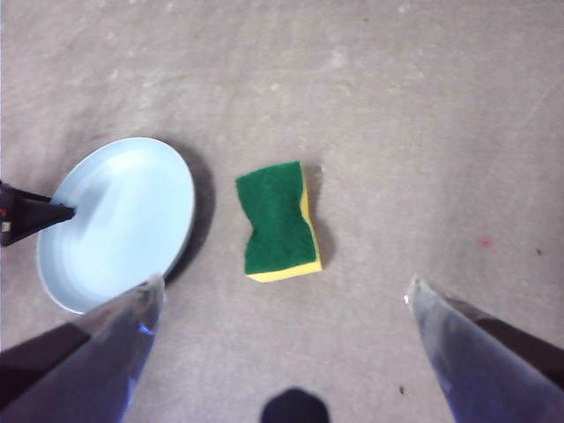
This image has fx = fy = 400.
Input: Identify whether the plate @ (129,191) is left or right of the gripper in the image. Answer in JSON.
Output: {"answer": "left"}
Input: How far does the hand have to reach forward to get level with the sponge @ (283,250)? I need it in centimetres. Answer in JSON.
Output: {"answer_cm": 18.9}
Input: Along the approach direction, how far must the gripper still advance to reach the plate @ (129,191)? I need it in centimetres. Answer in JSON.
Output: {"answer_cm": 32.4}
